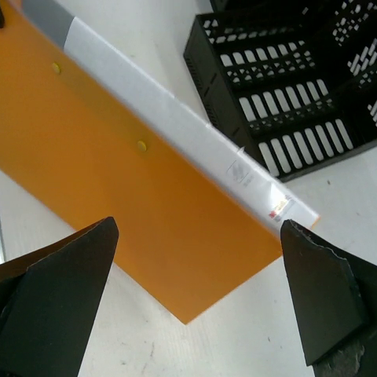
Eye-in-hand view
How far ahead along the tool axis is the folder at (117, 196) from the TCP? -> 3.4 inches
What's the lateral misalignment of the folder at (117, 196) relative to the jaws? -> 3.0 inches left
